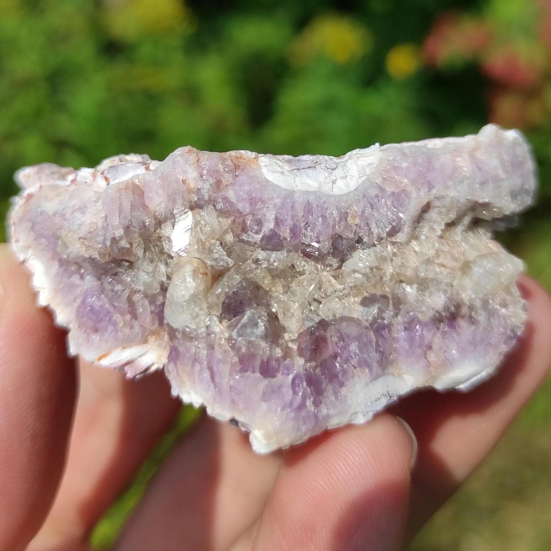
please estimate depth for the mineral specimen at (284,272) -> About 9.9 centimeters.
